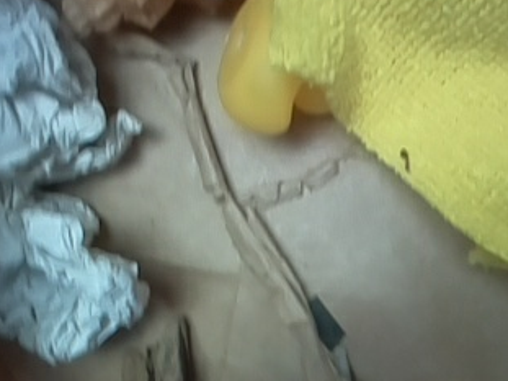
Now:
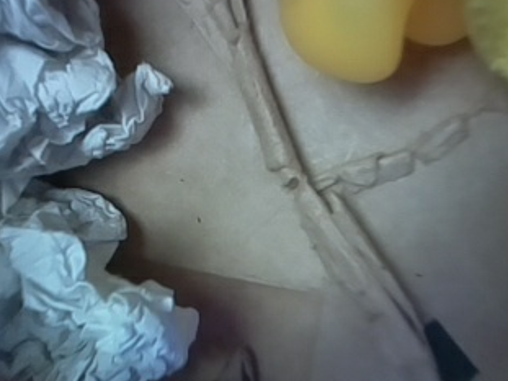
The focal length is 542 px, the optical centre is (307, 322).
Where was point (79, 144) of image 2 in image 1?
[72, 162]
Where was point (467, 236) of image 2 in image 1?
[338, 239]
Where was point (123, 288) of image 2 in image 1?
[105, 254]
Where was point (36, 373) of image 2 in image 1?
[24, 327]
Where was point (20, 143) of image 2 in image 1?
[36, 157]
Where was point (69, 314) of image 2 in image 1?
[64, 272]
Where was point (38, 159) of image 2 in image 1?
[46, 169]
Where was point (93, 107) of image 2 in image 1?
[89, 135]
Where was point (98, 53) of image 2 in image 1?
[93, 101]
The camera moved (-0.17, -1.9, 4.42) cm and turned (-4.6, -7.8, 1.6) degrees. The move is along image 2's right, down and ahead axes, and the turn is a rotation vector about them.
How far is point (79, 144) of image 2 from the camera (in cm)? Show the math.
Same point in image 1: (72, 162)
Lens distortion: too large to triangulate
Depth ≈ 9.4 cm
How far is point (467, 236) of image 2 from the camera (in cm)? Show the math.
Same point in image 1: (338, 239)
Lens distortion: small
Corrected for the turn = (338, 239) rotated by (4.6, 7.8, -1.6) degrees = (411, 190)
Shift in x = 411 - 467 = -56 px
Pixels from centre = 411 - 307 = 104 px
Depth = (focal length * move right - pixels from centre * move ahead) / shift = (542 * (-0.17) - 104 * 4.42) / (-56) = (-92.14 - 459.68) / (-56) = -551.82 / (-56) = 9.9 cm
